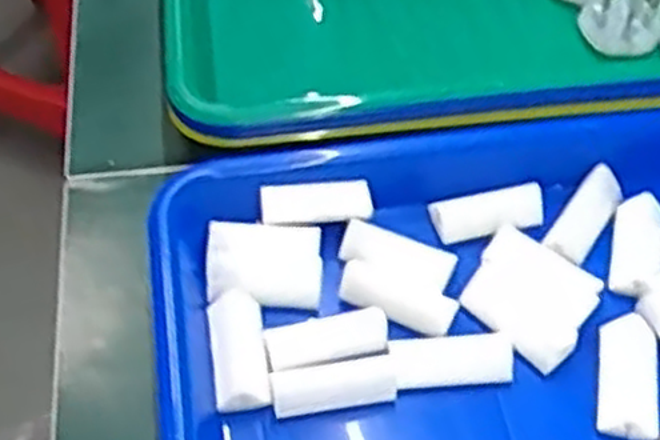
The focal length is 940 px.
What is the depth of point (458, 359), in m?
0.352
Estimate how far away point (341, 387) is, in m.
0.345
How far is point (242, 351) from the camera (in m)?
0.351
